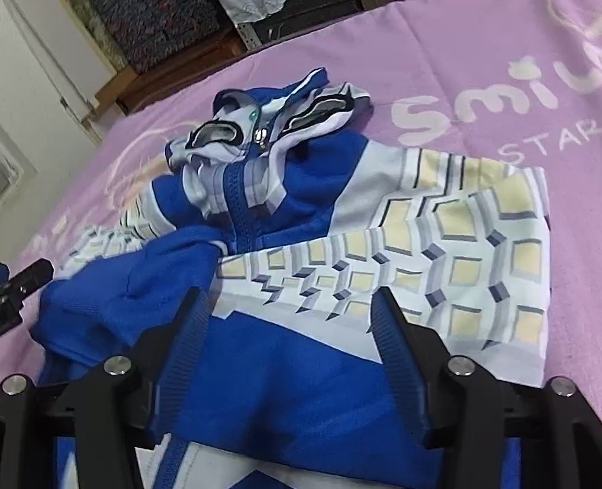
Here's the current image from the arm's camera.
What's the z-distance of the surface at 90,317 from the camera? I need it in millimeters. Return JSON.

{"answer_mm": 195}

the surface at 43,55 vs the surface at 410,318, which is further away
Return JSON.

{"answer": "surface at 43,55"}

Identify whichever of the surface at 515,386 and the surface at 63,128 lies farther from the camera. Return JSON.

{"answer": "surface at 63,128"}

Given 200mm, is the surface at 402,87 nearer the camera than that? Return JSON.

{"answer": false}

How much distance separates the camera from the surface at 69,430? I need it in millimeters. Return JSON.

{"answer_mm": 64}

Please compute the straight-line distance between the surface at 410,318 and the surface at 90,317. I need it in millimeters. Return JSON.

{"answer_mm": 181}

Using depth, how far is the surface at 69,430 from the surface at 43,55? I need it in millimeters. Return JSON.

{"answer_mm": 1537}

